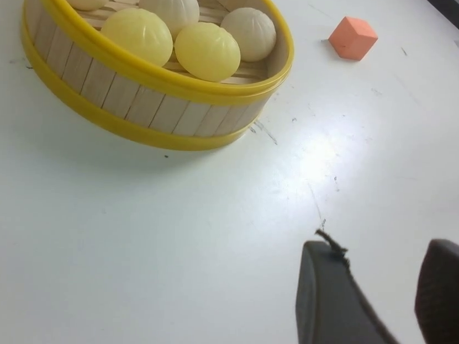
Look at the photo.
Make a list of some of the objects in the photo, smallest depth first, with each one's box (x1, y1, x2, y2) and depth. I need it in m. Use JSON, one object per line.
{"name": "yellow bun", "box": [101, 8, 173, 66], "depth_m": 0.362}
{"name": "yellow bun", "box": [175, 23, 241, 82], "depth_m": 0.391}
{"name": "orange cube", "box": [329, 17, 378, 61], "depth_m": 0.589}

